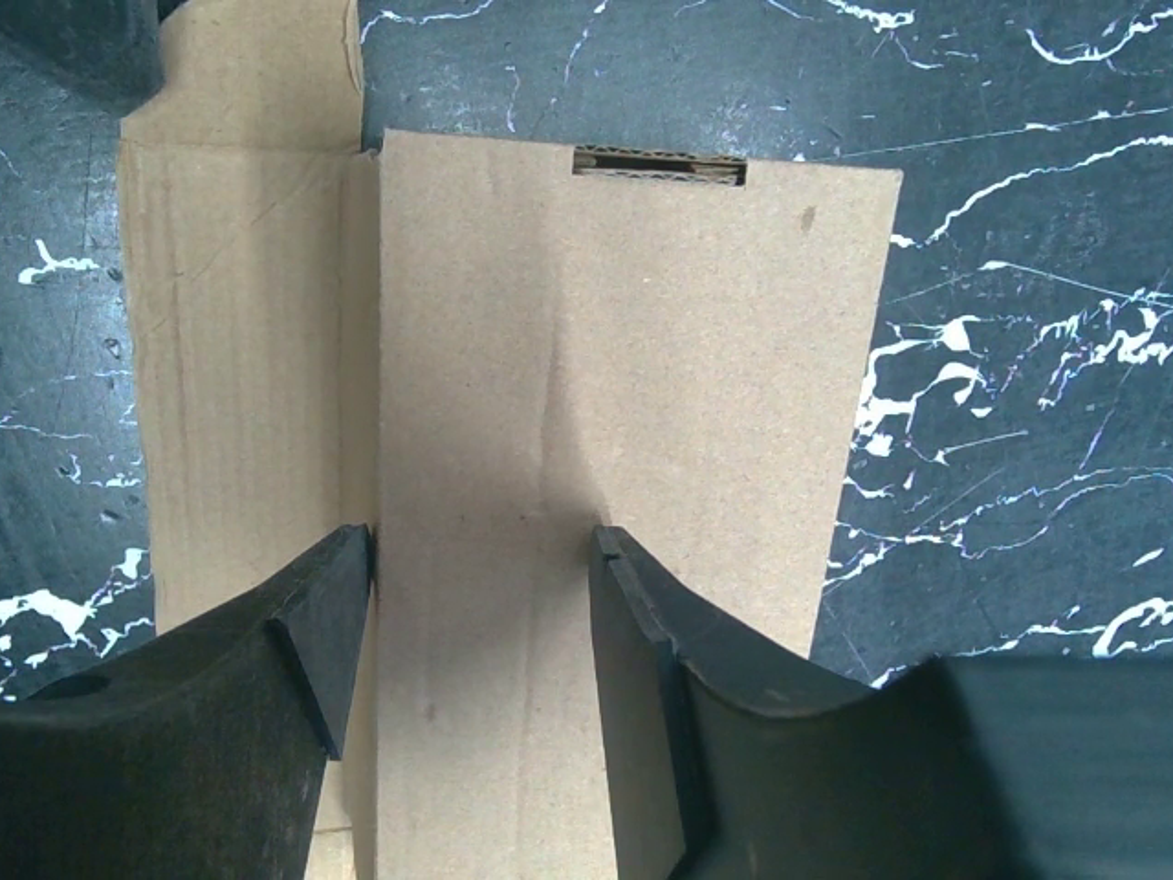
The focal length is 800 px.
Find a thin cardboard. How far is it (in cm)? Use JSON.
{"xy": [625, 316], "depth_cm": 13.7}
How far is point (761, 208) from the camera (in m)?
0.134
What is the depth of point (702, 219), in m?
0.133
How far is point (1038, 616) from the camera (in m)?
0.243
